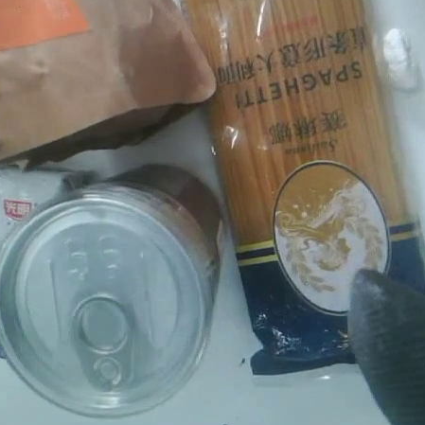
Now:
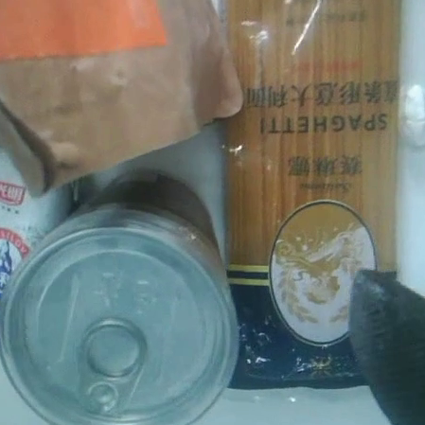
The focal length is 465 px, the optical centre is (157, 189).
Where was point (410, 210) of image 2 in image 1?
[417, 158]
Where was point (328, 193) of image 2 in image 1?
[316, 154]
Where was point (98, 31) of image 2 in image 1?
[12, 28]
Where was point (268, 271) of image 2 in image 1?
[273, 245]
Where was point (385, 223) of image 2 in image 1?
[384, 174]
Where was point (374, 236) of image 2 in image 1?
[375, 189]
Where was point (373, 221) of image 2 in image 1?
[370, 174]
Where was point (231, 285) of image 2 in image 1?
[240, 265]
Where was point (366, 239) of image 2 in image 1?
[367, 194]
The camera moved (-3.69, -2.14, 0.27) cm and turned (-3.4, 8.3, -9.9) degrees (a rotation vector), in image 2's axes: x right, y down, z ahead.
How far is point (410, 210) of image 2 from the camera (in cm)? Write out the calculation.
In image 1: (417, 158)
Lens distortion: small
Without the rotation = (417, 158) rotated by (3.4, -8.3, 9.9) degrees = (339, 170)
Parallax in x = 339 - 410 = -71 px
Pixels from centre = 339 - 157 = 182 px
Depth = (focal length * move right - pixels from centre * move ahead) / parallax = (465 * (-3.69) - 182 * 0.27) / (-71) = (-1715.85 - 49.14) / (-71) = -1764.99 / (-71) = 24.9 cm
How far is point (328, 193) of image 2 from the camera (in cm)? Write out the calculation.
In image 1: (316, 154)
Lens distortion: small
Without the rotation = (316, 154) rotated by (3.4, -8.3, 9.9) degrees = (250, 149)
Parallax in x = 250 - 328 = -78 px
Pixels from centre = 250 - 157 = 93 px
Depth = (focal length * move right - pixels from centre * move ahead) / parallax = (465 * (-3.69) - 93 * 0.27) / (-78) = (-1715.85 - 25.11) / (-78) = -1740.96 / (-78) = 22.3 cm
